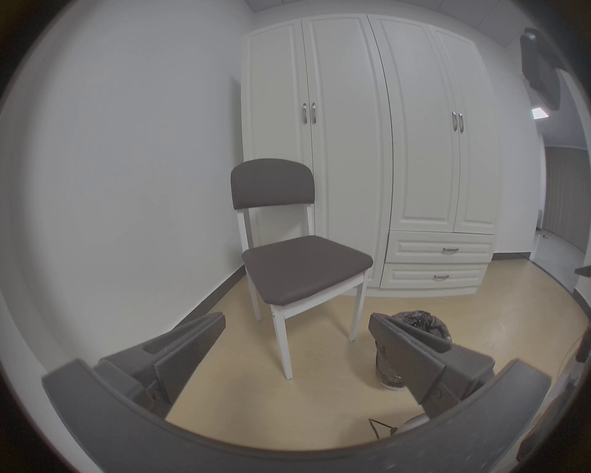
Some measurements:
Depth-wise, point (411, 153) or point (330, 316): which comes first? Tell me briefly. Point (411, 153), it seems.
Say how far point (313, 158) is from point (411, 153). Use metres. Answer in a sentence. I'd say 0.494 metres.
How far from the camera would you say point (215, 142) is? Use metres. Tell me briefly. Approximately 0.879 metres.
